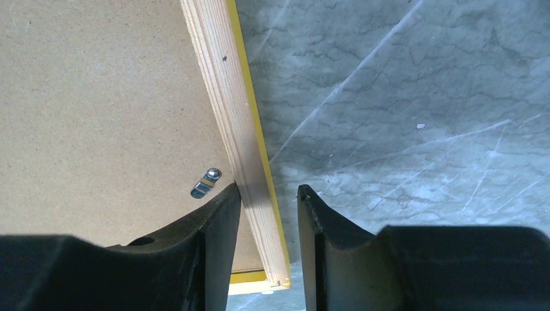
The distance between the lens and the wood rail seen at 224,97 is 0.12 meters.
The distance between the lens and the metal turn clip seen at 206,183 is 0.16 meters.
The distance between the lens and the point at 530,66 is 0.13 meters.
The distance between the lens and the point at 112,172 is 0.15 meters.
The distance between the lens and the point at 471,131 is 0.15 meters.
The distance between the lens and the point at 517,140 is 0.15 meters.
